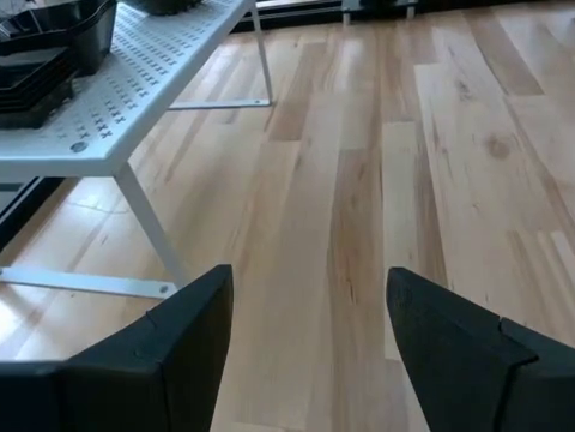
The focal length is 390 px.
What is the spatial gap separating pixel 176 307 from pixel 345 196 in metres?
0.321

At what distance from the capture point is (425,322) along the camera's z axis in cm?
8.6

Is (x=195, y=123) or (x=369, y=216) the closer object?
(x=369, y=216)

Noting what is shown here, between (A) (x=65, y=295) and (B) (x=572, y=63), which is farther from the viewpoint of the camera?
(B) (x=572, y=63)

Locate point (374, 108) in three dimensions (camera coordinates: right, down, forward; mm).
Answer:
(109, -135, 490)

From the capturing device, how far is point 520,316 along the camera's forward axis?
27.4 centimetres

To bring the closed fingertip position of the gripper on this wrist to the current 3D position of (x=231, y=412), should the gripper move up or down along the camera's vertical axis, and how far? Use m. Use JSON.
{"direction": "down", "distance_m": 0.111}

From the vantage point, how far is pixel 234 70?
2.120 ft

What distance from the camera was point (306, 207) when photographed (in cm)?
38.4

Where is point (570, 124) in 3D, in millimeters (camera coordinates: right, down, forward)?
(298, -97, 410)

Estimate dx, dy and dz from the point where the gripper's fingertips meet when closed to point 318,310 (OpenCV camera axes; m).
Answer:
(0.015, 0.053, 0.192)

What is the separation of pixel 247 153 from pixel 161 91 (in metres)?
0.190

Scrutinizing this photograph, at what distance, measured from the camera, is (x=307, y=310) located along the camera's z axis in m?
0.303

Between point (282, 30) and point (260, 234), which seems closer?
point (260, 234)

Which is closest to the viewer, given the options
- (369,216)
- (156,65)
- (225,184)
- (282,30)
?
(156,65)

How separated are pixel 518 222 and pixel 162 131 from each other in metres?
0.439

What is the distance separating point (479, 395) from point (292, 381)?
0.217 m

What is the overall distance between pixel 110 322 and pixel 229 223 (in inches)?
5.40

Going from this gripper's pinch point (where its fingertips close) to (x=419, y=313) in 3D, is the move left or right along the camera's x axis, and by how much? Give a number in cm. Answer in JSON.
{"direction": "right", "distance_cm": 2.2}

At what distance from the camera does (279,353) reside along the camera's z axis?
282mm

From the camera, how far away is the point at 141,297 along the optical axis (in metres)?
0.336

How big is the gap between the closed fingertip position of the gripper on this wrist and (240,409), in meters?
0.189

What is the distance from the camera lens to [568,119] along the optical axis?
1.364ft

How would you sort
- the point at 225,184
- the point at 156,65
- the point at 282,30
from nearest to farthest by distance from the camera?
the point at 156,65
the point at 225,184
the point at 282,30

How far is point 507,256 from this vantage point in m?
0.309

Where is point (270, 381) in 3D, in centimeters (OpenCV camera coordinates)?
(-1.2, 11.5, 26.9)

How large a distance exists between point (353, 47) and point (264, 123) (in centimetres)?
24.9
